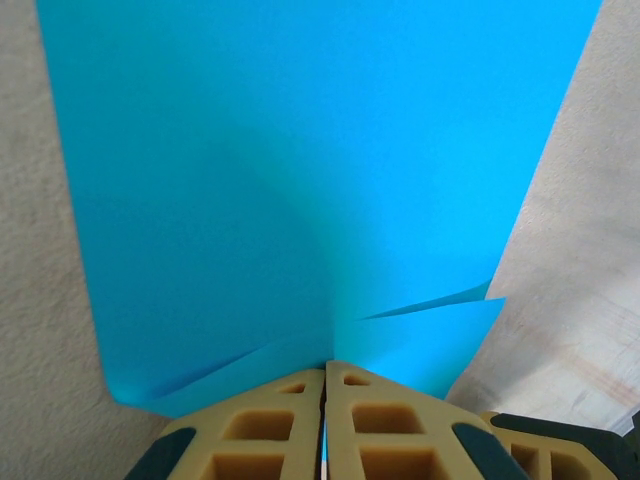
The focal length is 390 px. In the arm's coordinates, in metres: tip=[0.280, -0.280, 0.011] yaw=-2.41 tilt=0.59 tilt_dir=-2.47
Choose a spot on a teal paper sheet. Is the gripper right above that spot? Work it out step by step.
Teal paper sheet: pixel (298, 169)
Where the gripper would land: (319, 379)
Gap right in the image ≈ -0.005 m
Gap up in the image ≈ 0.054 m
Image right, in the arm's axes = (cos(yaw), sin(yaw)) = (cos(-2.41), sin(-2.41)) = (-0.744, -0.668)
Image up, in the arm's axes = (-sin(yaw), cos(yaw)) = (0.668, -0.744)
Move = gap right · image right + gap up · image up = -0.005 · (-0.744, -0.668) + 0.054 · (0.668, -0.744) = (0.040, -0.037) m
Target = tip + move = (0.280, -0.280) + (0.040, -0.037) = (0.320, -0.317) m
Length of the move = √(0.040² + (-0.037)²) = 0.054 m
Lined up (within 0.02 m)? 0.054 ≥ 0.02, so no
